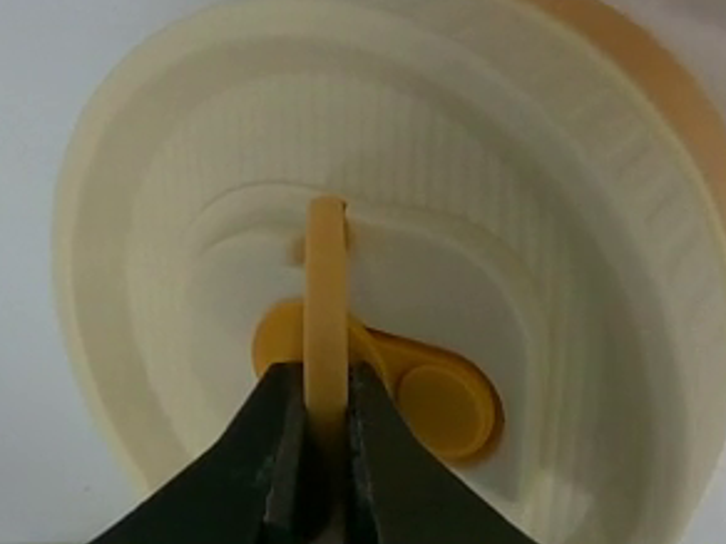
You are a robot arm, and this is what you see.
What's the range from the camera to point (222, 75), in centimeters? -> About 14.1 cm.
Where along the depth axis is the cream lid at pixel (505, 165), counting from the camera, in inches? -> About 5.5 in.
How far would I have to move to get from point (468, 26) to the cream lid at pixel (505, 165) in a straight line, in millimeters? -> Looks like 20 mm.
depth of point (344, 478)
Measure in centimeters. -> That's 11.2 cm.
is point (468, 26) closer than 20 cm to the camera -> yes
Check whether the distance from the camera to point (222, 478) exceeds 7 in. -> no
